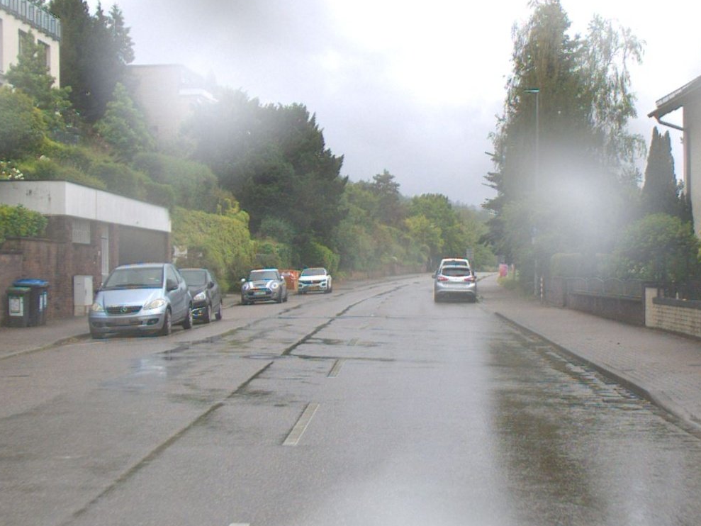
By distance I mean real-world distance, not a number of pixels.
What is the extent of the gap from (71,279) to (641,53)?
125 ft

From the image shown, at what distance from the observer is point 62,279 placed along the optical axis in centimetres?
3243

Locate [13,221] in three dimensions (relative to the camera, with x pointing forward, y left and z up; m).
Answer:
(29.84, 8.67, 1.02)

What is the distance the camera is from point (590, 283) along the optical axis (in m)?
34.7

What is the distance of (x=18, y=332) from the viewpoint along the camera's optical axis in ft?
84.8

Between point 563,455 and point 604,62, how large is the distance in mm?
52905

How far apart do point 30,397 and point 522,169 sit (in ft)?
166

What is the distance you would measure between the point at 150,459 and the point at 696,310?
49.8 ft

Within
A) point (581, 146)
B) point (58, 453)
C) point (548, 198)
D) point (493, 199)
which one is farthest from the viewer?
point (493, 199)

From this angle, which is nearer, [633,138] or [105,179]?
[105,179]

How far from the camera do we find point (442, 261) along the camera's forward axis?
177ft

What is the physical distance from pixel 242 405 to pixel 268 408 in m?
0.67

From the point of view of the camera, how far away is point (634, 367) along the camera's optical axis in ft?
53.9

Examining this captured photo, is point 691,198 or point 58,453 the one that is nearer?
point 58,453

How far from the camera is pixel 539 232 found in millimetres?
49945

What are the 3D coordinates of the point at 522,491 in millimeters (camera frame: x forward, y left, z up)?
(7823, -1179, -1496)

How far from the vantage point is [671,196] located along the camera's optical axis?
4237cm

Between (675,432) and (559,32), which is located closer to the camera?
(675,432)

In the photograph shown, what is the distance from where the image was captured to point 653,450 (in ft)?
31.4

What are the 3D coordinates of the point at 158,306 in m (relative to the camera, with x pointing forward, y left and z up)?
(25.90, 4.31, -0.94)

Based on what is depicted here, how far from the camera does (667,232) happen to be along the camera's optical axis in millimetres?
29663

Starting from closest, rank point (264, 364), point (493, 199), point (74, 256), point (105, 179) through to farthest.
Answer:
1. point (264, 364)
2. point (74, 256)
3. point (105, 179)
4. point (493, 199)

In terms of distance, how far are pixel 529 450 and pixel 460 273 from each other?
39.1m
